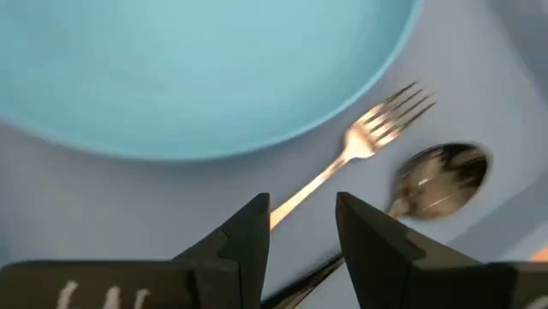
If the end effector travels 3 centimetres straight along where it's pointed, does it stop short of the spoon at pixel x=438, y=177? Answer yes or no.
Yes.
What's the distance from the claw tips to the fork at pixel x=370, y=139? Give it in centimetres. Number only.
7.2
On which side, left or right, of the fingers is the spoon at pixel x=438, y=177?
right
